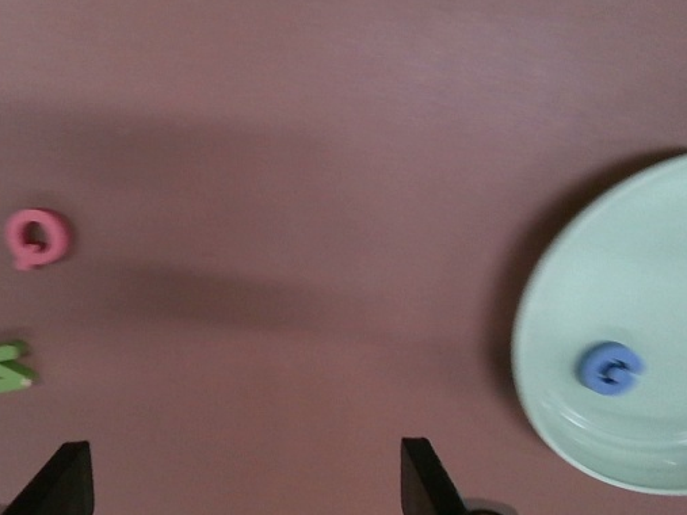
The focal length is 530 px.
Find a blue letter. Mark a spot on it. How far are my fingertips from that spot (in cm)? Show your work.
Where the fingertips would meet: pixel (246, 448), depth ~ 16.4 cm
Blue letter: pixel (610, 366), depth ~ 29.8 cm
Ahead = object depth - fingertip depth = 29.8 - 16.4 = 13.4 cm
Right of the fingertips ~ 20.0 cm
Down from the fingertips ~ 0.3 cm
Straight-line distance = sqrt(ahead**2 + right**2 + down**2) = sqrt(13.4**2 + 20.0**2 + 0.3**2) = 24.1 cm
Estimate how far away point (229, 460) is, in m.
0.33
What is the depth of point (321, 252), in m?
0.29
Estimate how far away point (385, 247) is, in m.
0.29
